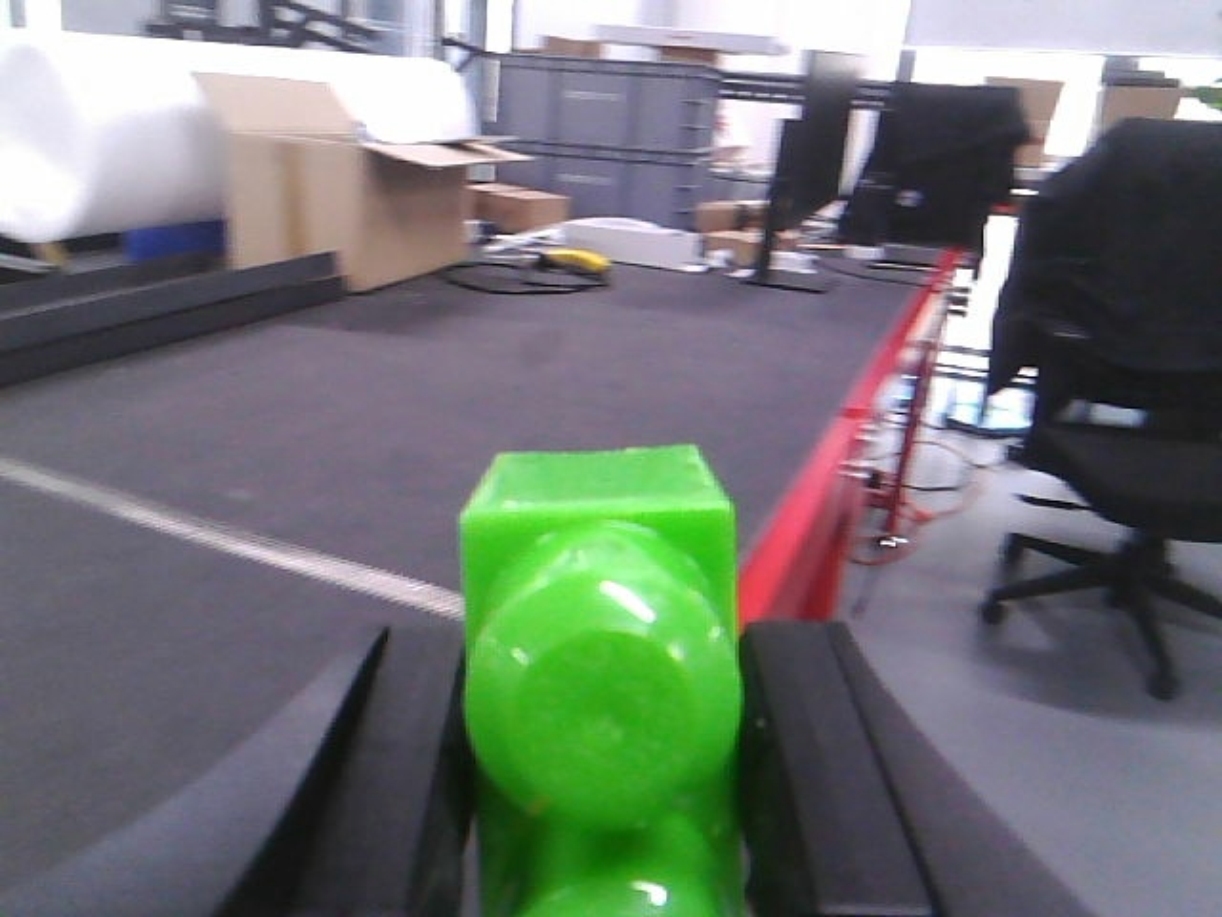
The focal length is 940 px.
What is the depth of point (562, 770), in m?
0.092
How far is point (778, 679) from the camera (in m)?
0.100
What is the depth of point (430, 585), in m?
0.714
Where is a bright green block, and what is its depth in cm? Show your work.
Location: (604, 686)
Opposite edges: (467, 689), (740, 680)
Apparent size = √((740 − 467)² + (689 − 680)²) = 273 px
True size ≈ 2.8 cm
Depth = focal length × true size / apparent size = 940 × 2.8 / 273 = 9.6 cm
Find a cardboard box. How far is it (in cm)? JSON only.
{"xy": [312, 190], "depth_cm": 150.1}
